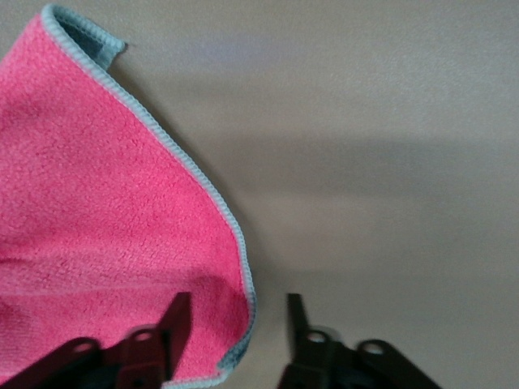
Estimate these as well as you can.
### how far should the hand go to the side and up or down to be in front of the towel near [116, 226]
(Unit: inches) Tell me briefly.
Correction is 2.6 inches to the left and 1.7 inches up.

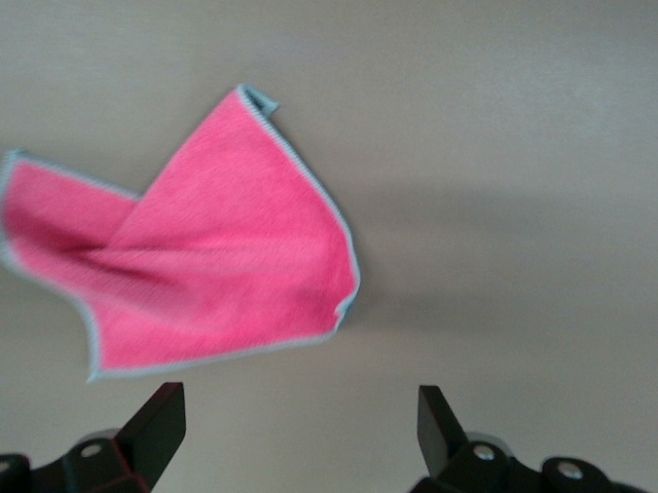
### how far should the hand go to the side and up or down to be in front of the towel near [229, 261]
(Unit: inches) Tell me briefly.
Correction is 2.6 inches to the left and 1.3 inches up.

